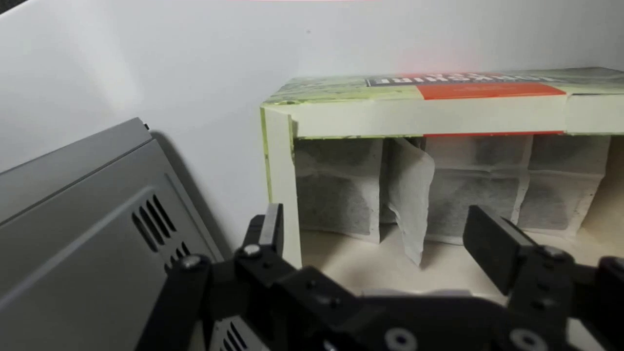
From where the picture was taken, the surface at x=146, y=290 is about 10.1 in away.
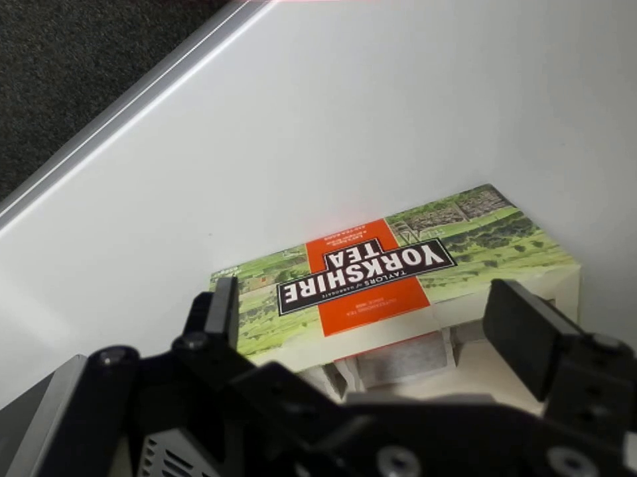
From where the picture was taken, the surface at x=535, y=22 is about 13.4 in away.
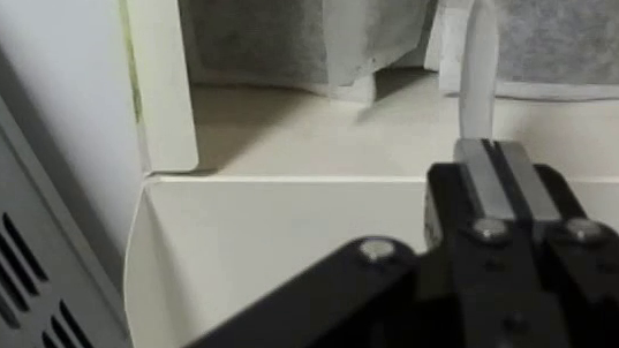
From where the picture was taken, the surface at x=286, y=347 is about 4.0 in away.
